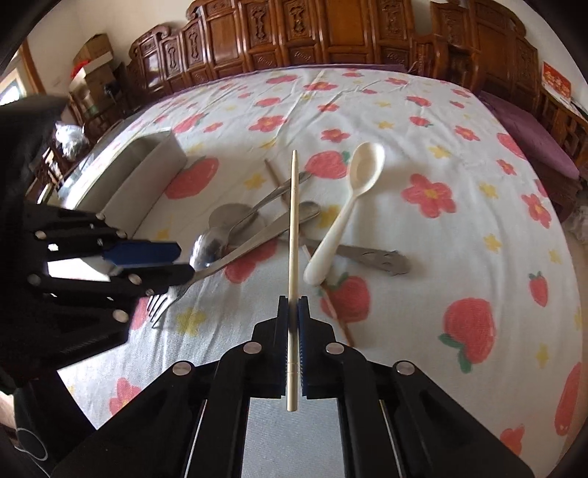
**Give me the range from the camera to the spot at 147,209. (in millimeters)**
234 mm.

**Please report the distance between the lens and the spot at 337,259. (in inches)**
6.4 in.

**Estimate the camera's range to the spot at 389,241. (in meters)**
0.163 m.

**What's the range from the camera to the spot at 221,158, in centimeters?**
26.5 cm.

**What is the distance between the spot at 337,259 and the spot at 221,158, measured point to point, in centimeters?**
20.4 cm.

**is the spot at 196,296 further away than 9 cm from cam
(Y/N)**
Y.

